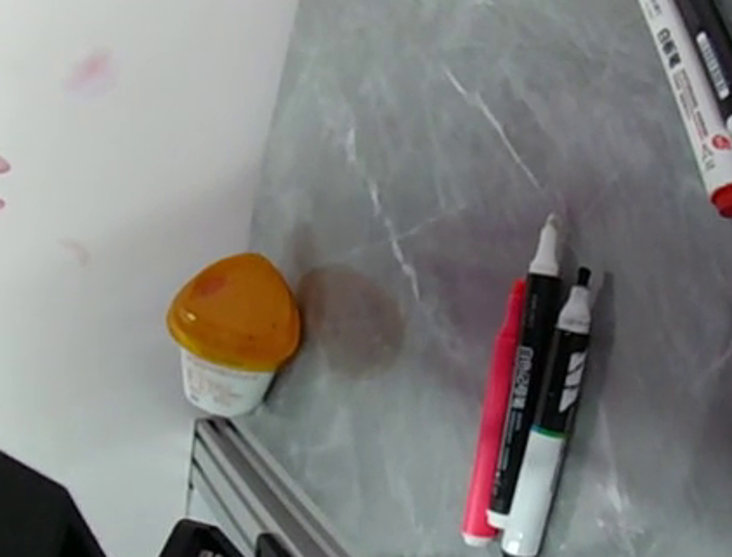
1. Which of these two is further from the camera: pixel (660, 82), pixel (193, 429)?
Pixel (193, 429)
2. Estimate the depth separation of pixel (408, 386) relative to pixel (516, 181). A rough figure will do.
Approximately 61 mm
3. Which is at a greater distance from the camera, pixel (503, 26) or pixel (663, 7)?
Pixel (503, 26)
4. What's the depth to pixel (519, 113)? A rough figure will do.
Approximately 351 mm
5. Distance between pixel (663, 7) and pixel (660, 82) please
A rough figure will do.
Approximately 33 mm
